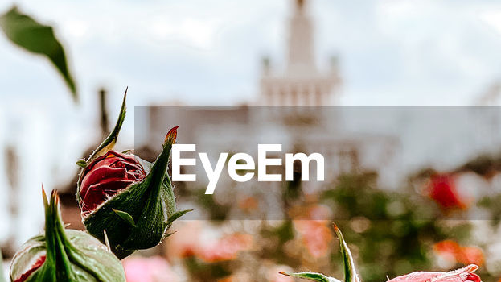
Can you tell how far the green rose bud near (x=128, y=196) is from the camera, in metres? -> 0.35 m.
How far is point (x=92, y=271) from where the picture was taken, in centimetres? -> 31 cm.
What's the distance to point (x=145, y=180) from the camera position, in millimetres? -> 348 mm.
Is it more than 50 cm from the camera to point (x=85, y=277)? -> No.
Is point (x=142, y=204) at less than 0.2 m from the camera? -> No.
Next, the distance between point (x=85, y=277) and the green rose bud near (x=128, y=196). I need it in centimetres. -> 5 cm.
